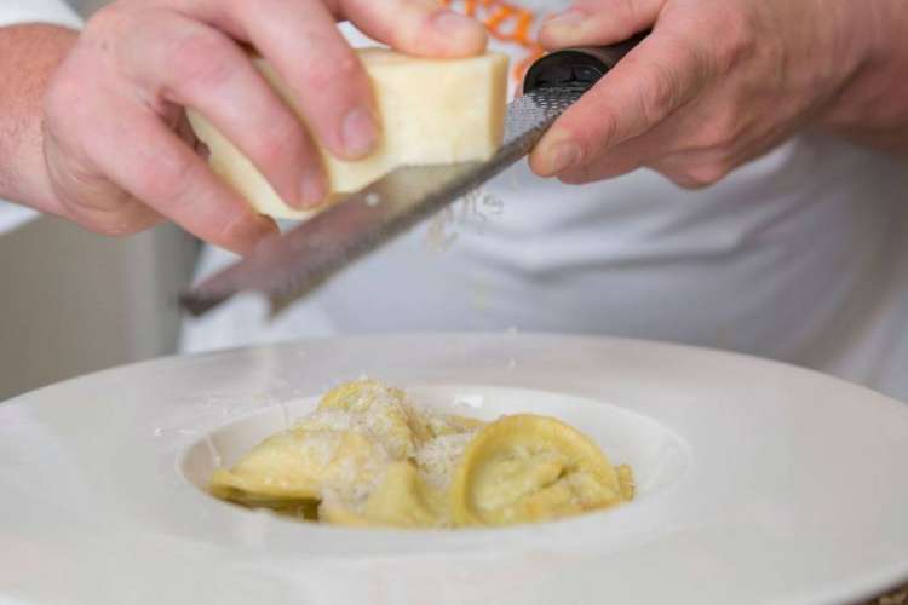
The depth of the microplane grater is fifty-eight centimetres.
The block of cheese appears at a camera distance of sixty centimetres.
